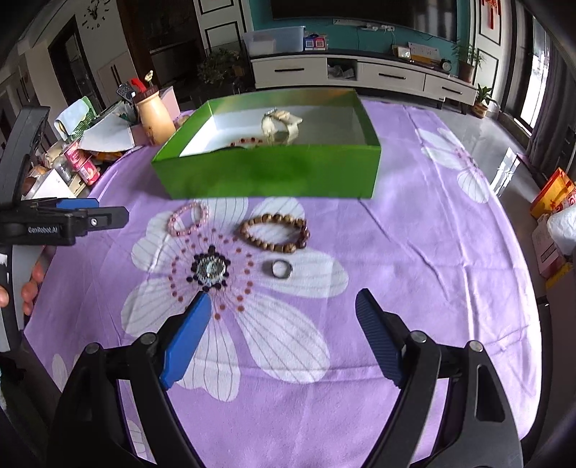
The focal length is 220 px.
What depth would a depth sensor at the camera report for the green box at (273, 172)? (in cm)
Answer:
Around 23.8 cm.
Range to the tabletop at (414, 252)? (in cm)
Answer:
Around 20.4 cm.
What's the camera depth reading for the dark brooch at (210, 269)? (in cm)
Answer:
Around 22.0 cm.
